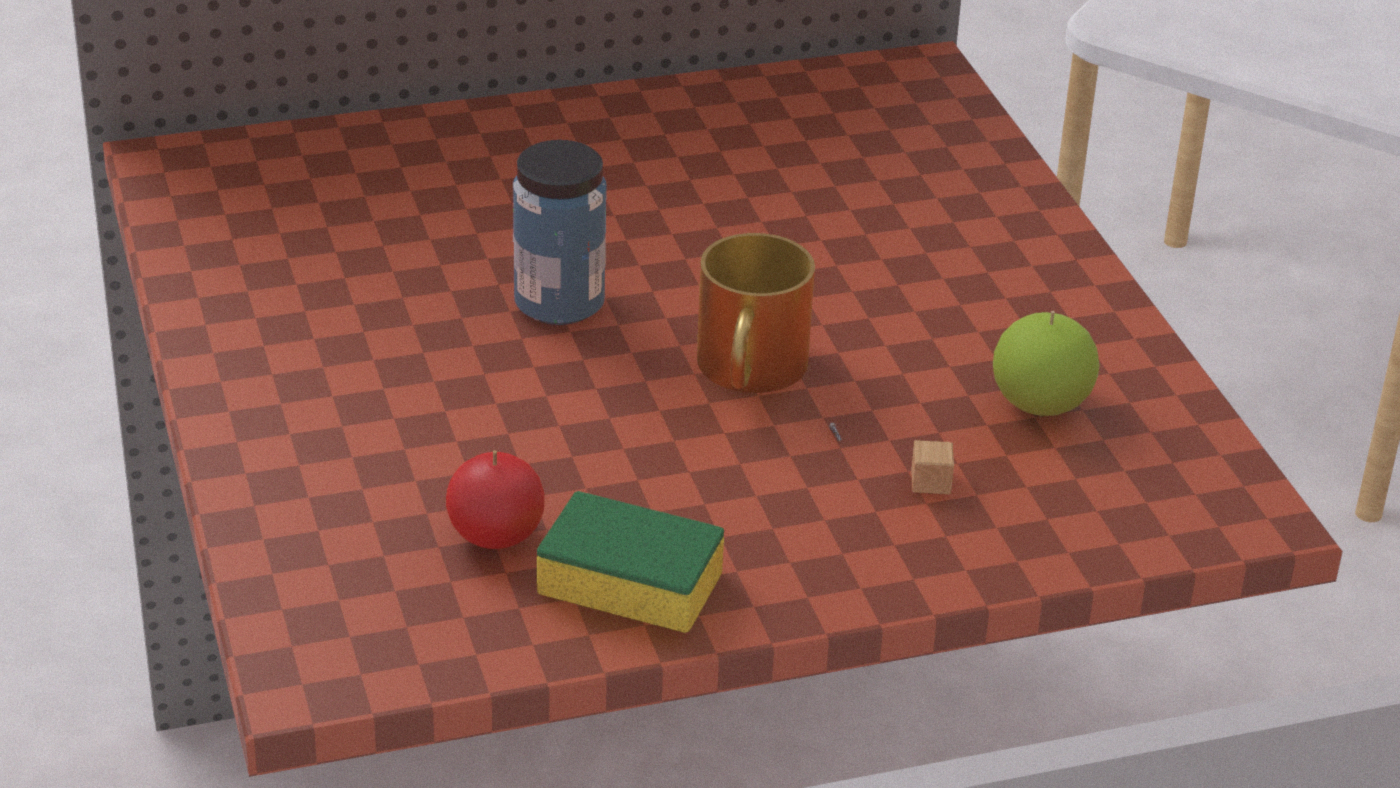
<question>Of the two, the point at (140, 495) and the mug @ (755, 312), which one is farther back?
Options: the mug @ (755, 312) | the point at (140, 495)</question>
<answer>the point at (140, 495)</answer>
<question>Is the gap between the camera and the point at (733, 466) smaller than 0.8 m?
Options: No | Yes</question>
<answer>No</answer>
<question>Checking: how far is the cube @ (932, 467) from my camera right now?
Options: 7.63 m | 1.80 m | 15.72 m | 3.71 m</question>
<answer>1.80 m</answer>
<question>Does the point at (732, 375) lie beyond 0.8 m of the camera?
Options: No | Yes</question>
<answer>Yes</answer>
<question>Work out how far the sponge @ (630, 561) is from the cube @ (932, 467).
Options: 0.23 m | 0.81 m | 0.13 m | 0.43 m</question>
<answer>0.23 m</answer>
<question>How far is the jar @ (559, 232) from where the picture was taken?
Options: 0.91 m | 3.98 m | 1.91 m</question>
<answer>1.91 m</answer>
<question>Where along the depth axis is the sponge @ (630, 561), counting from the camera?
Options: 1.69 m | 0.77 m</question>
<answer>1.69 m</answer>
<question>Camera-to-point at (1043, 387) range?
Options: 1.85 m | 0.60 m | 1.06 m</question>
<answer>1.85 m</answer>
